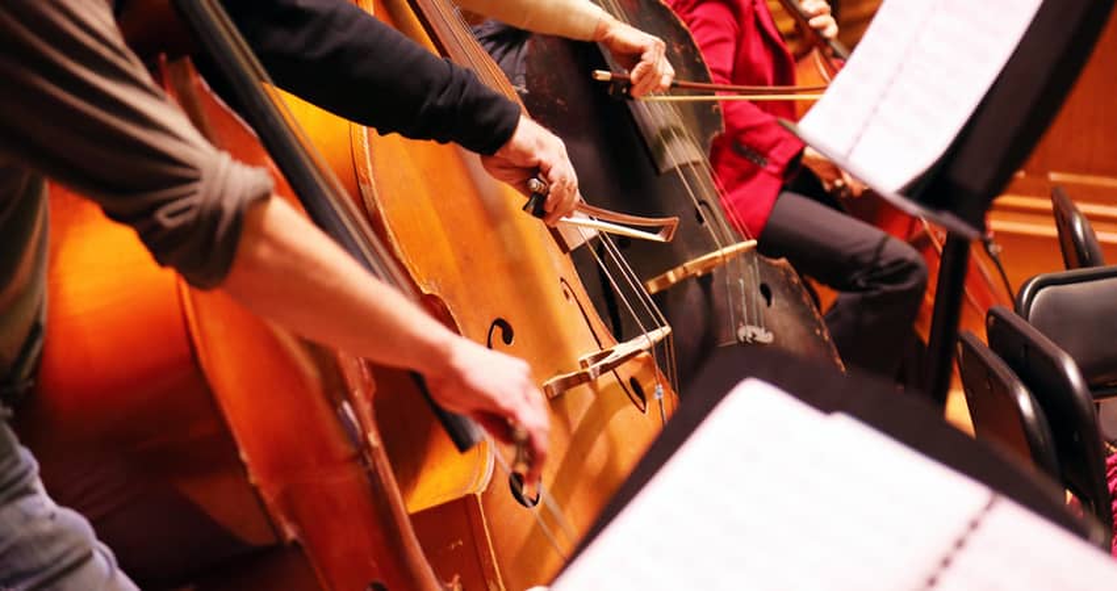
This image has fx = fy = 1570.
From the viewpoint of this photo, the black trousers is 302 cm away.
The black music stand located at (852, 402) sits 134 cm from the camera.
